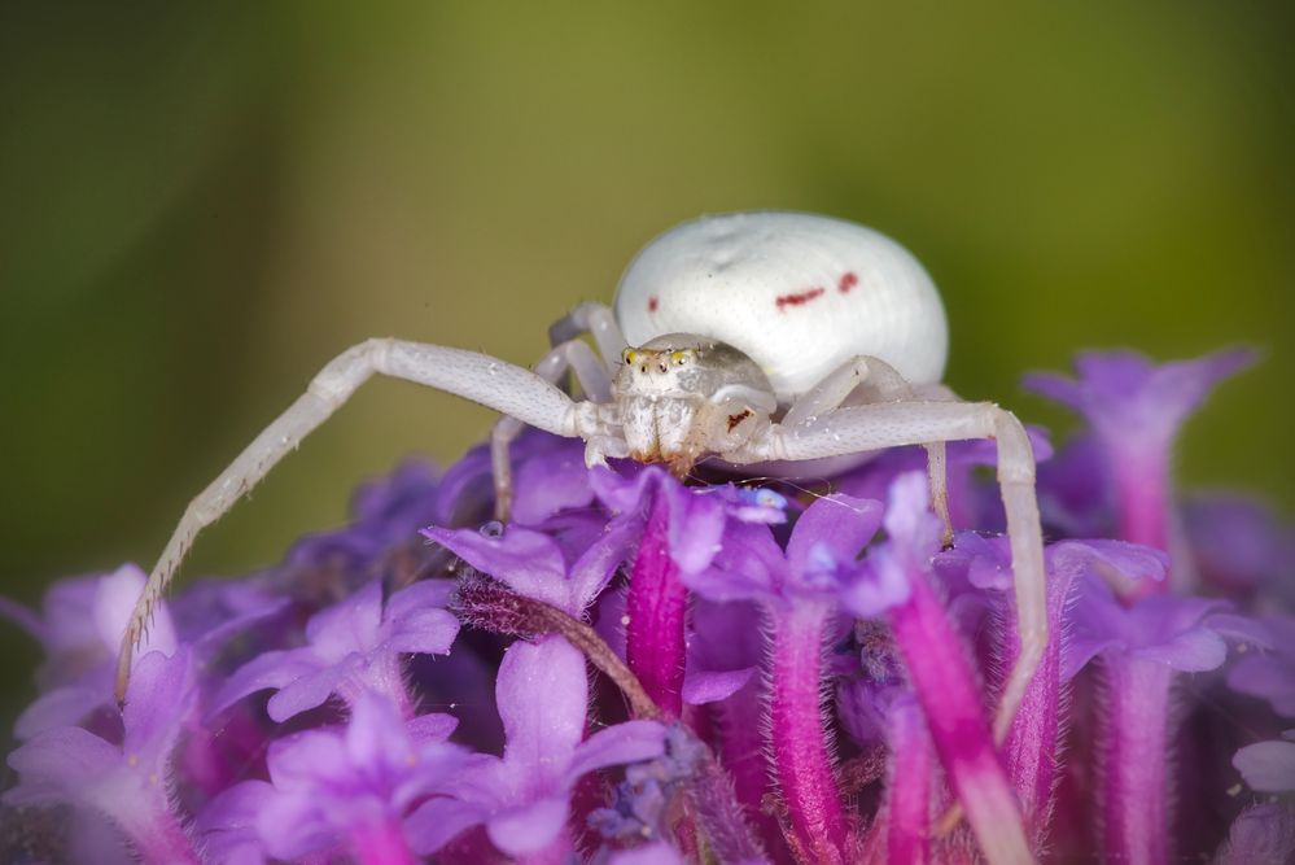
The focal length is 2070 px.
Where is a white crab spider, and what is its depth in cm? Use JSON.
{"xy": [707, 381], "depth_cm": 4.3}
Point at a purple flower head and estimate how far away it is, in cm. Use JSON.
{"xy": [351, 650], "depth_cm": 4.1}
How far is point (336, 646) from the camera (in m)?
0.042
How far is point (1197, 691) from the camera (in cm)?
4.5
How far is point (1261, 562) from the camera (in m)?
0.059
